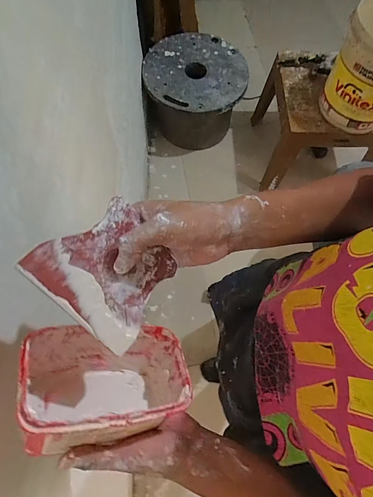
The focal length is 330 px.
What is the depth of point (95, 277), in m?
0.300
